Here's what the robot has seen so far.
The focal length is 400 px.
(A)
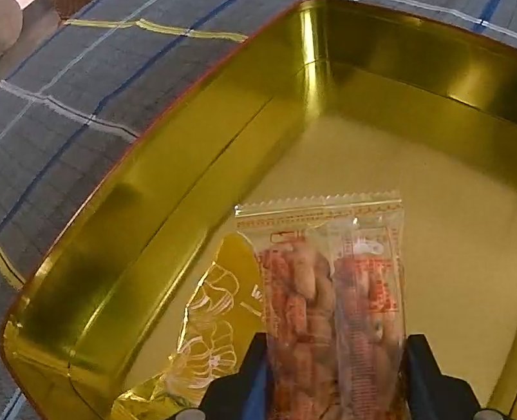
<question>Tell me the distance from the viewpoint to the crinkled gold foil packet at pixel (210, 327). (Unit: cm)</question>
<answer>14.0 centimeters</answer>
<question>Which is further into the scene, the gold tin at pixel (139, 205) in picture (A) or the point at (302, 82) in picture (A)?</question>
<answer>the point at (302, 82) in picture (A)</answer>
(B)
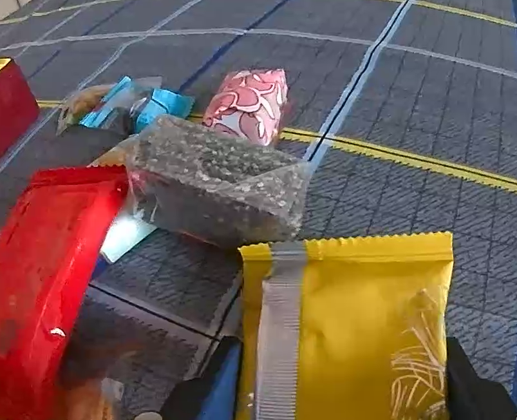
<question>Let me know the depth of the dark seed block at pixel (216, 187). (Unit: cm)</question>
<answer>12.2 centimeters</answer>
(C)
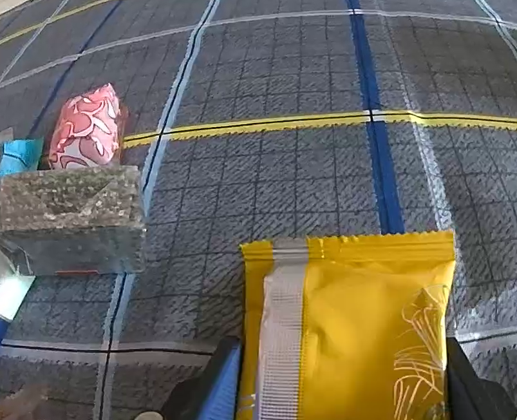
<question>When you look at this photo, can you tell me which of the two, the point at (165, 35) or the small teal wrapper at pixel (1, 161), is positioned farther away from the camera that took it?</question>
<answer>the point at (165, 35)</answer>
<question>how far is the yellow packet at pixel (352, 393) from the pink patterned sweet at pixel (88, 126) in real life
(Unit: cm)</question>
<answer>15.9 centimeters</answer>
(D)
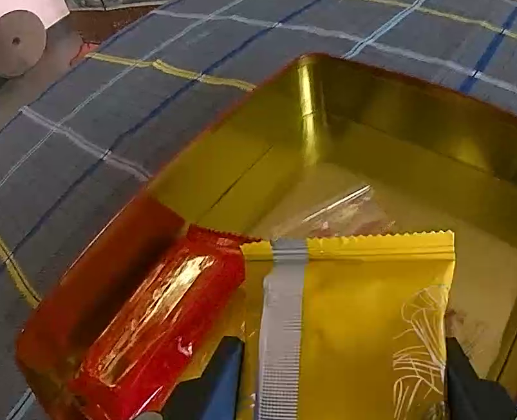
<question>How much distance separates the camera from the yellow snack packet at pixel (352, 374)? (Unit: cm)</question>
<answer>9.5 centimeters</answer>
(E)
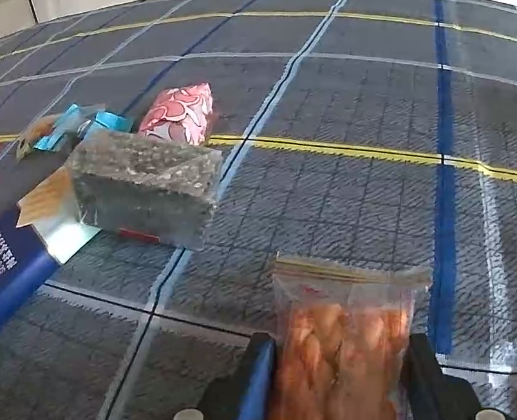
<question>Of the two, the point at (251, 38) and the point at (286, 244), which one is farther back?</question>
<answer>the point at (251, 38)</answer>
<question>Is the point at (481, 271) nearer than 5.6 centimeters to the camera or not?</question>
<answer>no</answer>
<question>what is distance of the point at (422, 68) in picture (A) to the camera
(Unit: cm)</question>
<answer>19.5 centimeters</answer>
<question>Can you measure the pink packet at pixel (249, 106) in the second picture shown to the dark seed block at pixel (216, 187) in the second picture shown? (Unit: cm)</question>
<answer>6.6 centimeters</answer>
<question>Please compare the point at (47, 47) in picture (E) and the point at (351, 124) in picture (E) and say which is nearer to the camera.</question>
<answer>the point at (351, 124) in picture (E)</answer>
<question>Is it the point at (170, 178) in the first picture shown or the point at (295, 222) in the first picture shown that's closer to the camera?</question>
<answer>the point at (295, 222) in the first picture shown</answer>
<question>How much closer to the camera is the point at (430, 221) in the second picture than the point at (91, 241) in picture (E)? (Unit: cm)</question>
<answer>3.2 centimeters</answer>
